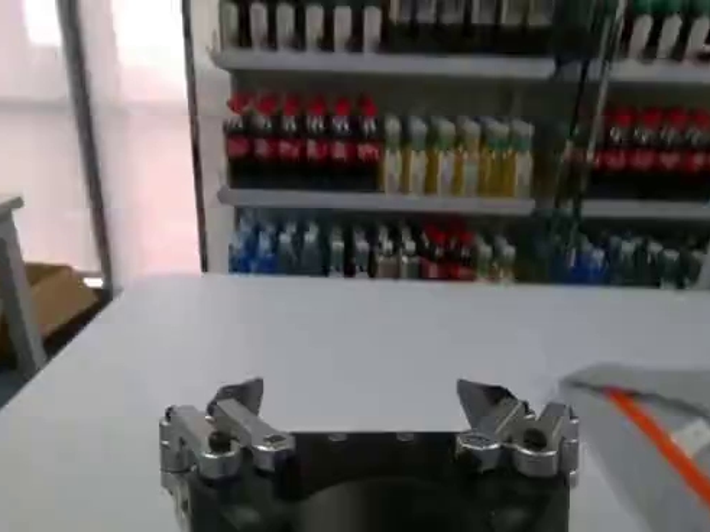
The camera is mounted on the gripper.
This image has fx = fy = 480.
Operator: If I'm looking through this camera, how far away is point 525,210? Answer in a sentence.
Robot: Looking through the camera, point 525,210 is about 135.4 cm away.
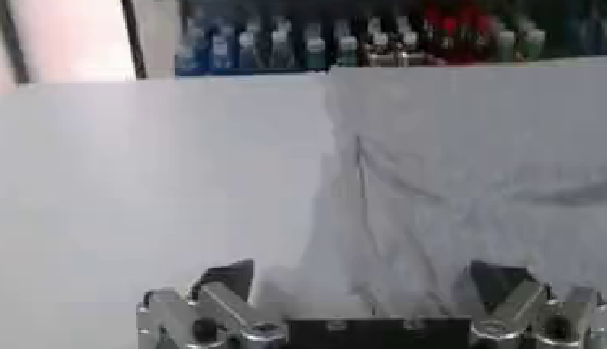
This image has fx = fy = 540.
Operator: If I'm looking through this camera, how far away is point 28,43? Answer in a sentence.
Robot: Looking through the camera, point 28,43 is about 181.8 cm away.
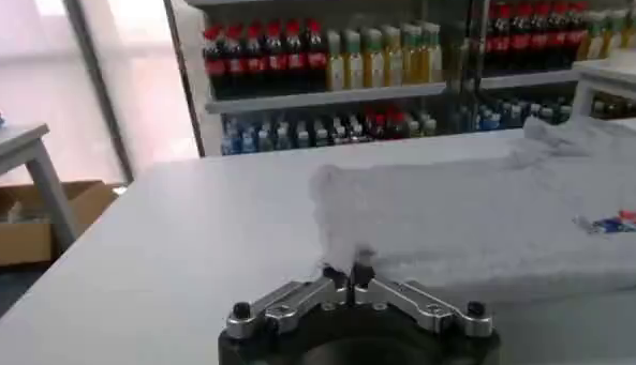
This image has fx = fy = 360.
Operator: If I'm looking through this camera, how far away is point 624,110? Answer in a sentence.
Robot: Looking through the camera, point 624,110 is about 140.9 cm away.
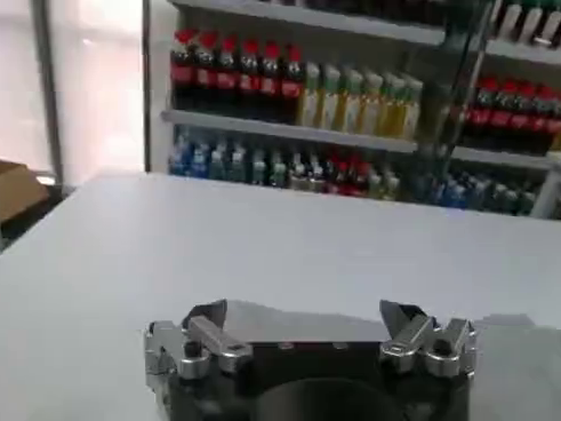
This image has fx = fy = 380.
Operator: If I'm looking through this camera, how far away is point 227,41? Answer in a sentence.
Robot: Looking through the camera, point 227,41 is about 123.4 cm away.
